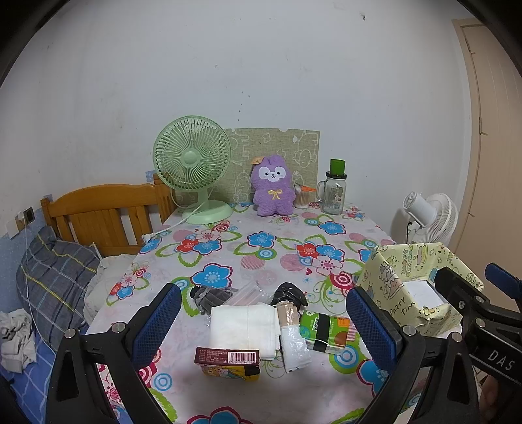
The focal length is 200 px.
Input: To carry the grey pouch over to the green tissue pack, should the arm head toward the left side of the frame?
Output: no
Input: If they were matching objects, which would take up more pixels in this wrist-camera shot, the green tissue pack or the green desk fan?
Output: the green tissue pack
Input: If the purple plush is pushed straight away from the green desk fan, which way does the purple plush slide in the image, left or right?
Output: right
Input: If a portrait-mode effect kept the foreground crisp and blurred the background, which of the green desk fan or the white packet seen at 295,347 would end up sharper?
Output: the white packet
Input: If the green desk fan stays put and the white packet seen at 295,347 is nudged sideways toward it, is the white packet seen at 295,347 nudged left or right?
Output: left
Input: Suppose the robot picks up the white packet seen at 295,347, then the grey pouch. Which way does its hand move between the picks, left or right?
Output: left
